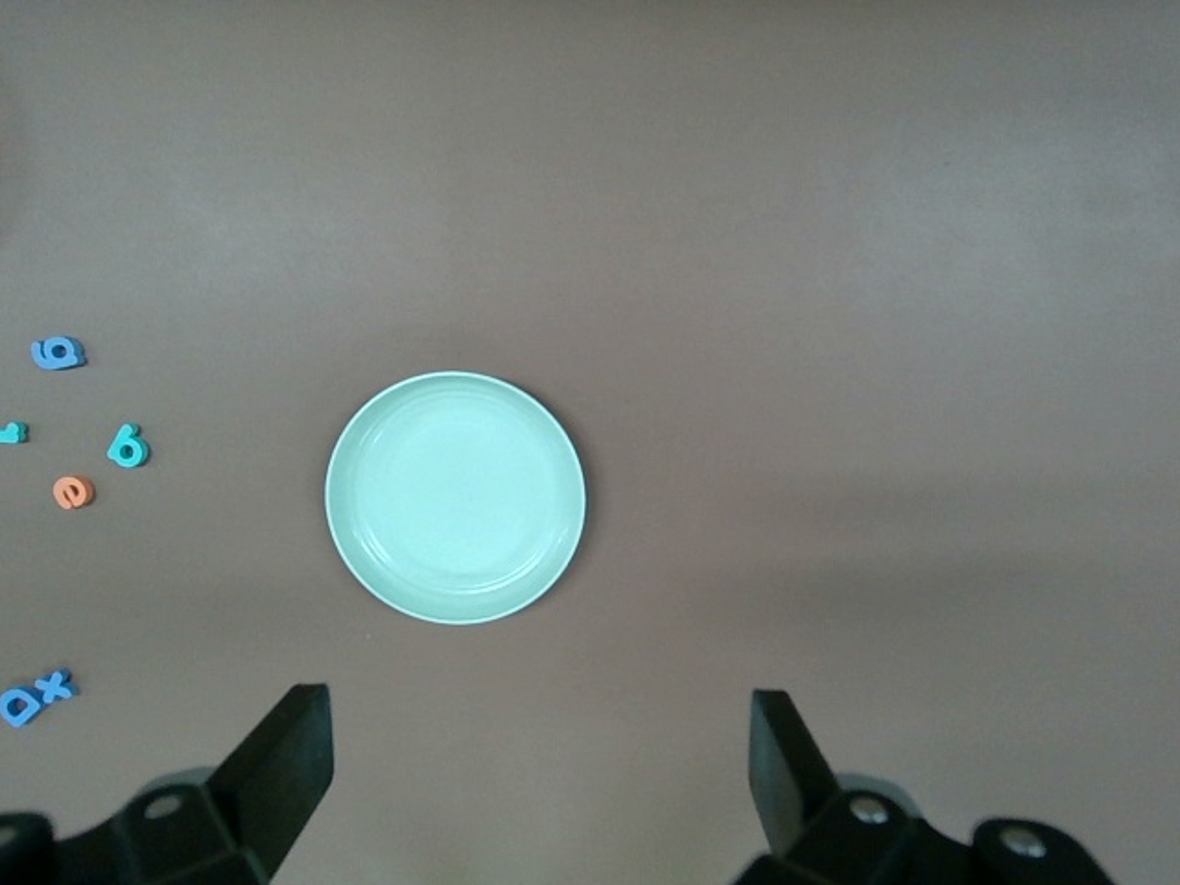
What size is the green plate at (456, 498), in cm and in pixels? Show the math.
True size ≈ 20.1 cm
Edge pixels: (325, 497), (587, 497)
Apparent size = 587 - 325 = 262 px
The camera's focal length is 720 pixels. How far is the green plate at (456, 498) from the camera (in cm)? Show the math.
Distance = focal length × true size / apparent size = 720 × 20.1 / 262 = 55.2 cm
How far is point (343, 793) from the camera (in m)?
0.614
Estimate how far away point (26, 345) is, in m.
0.549
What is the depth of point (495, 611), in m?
0.565
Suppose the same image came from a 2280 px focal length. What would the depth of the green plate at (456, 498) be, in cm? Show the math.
Distance = focal length × true size / apparent size = 2280 × 20.1 / 262 = 174.9 cm
